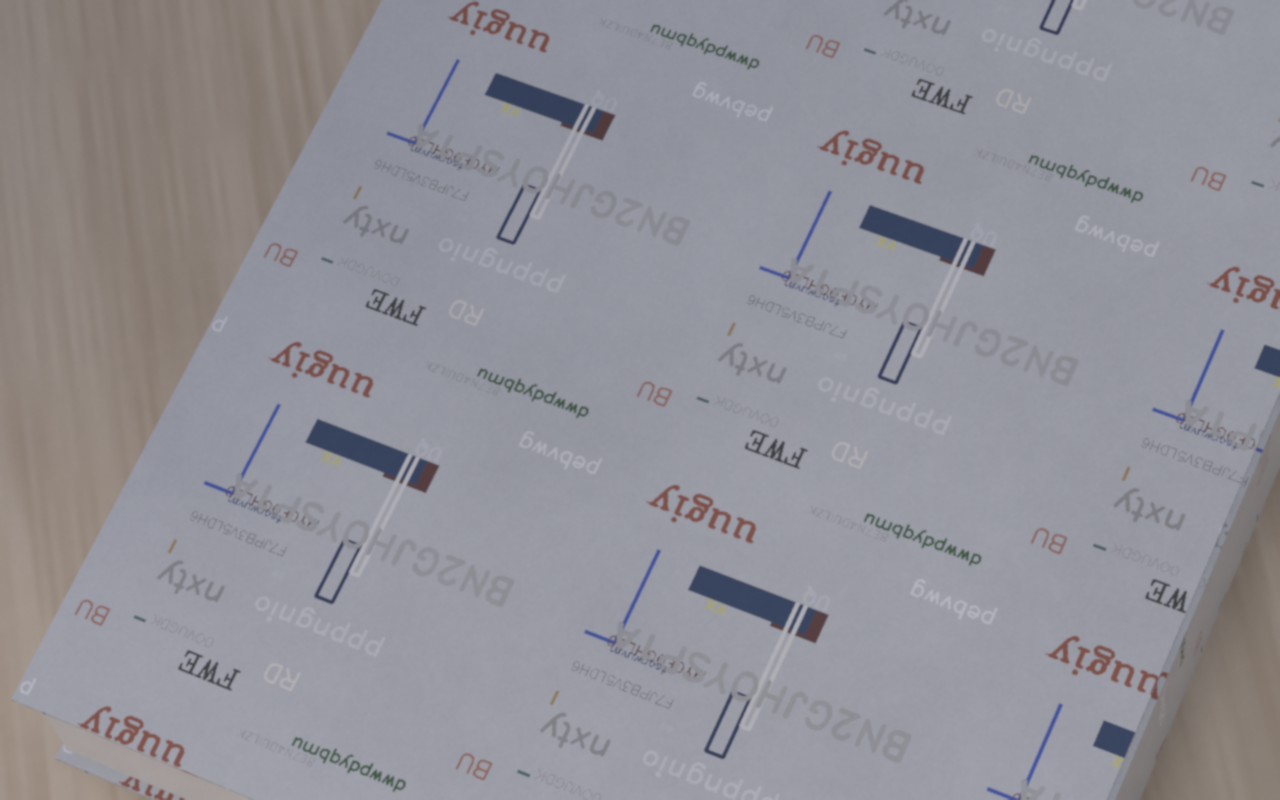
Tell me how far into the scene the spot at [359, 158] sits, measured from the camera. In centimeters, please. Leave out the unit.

66.6

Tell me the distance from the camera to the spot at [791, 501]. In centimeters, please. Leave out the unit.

63.2

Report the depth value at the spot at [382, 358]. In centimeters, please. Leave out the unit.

65.0

